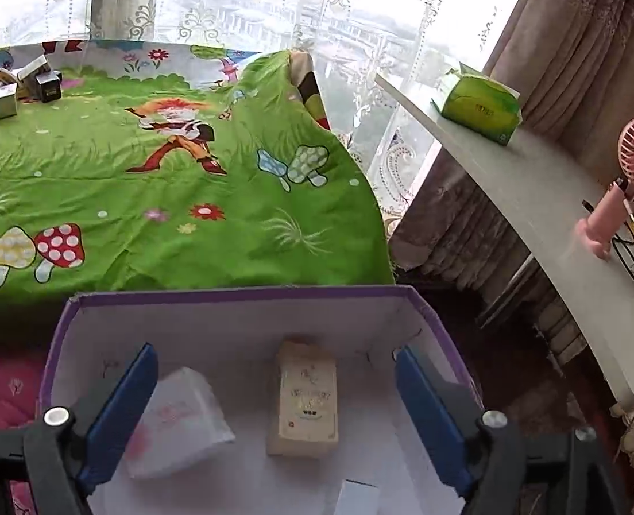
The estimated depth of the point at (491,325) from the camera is 76.1 cm.
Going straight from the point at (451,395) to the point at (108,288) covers 25.3 cm.
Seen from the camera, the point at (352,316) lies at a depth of 33.5 cm.
